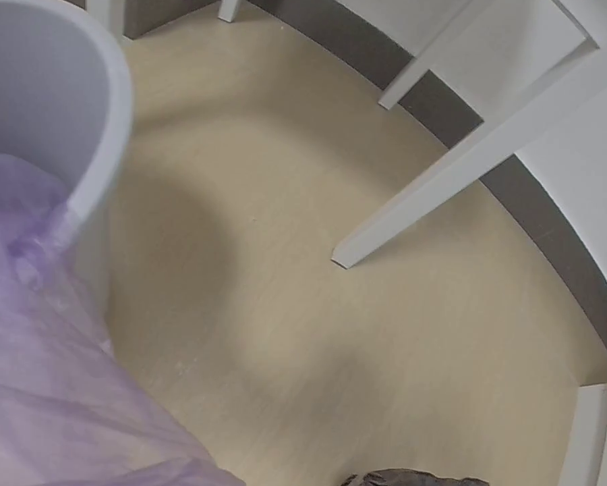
- camera depth of the spot at <456, 224>: 61.4 cm
- deeper object, the spot at <13, 109> vs the spot at <313, 188>: the spot at <313, 188>
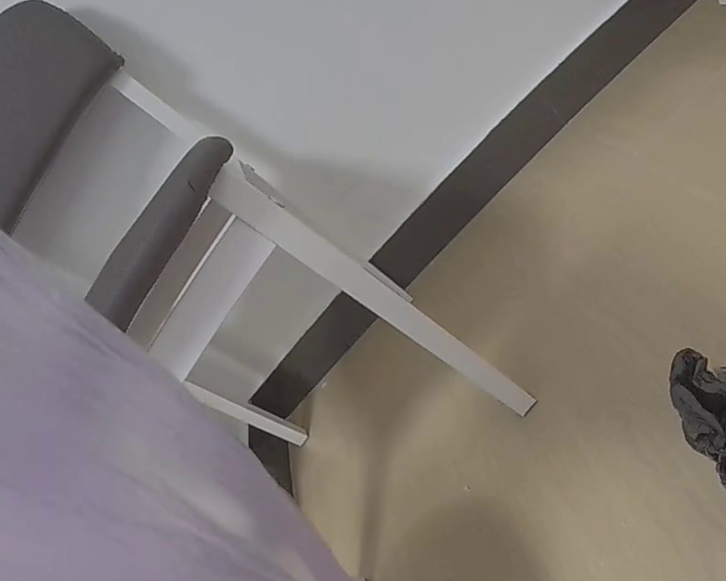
- camera depth of the spot at <39, 207>: 72.2 cm
- deeper object, the spot at <559, 276> vs the spot at <89, 237>: the spot at <89, 237>
